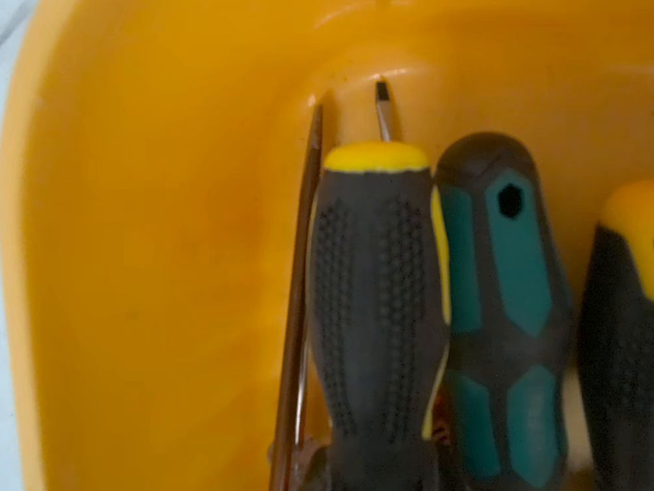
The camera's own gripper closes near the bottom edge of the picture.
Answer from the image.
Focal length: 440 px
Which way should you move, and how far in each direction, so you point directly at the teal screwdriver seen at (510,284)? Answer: Right: 2.2cm, up: 4.2cm.
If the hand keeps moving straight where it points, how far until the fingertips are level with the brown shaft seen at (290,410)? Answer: 2.4cm.
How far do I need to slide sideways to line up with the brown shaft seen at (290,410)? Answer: Left: 2.6cm.
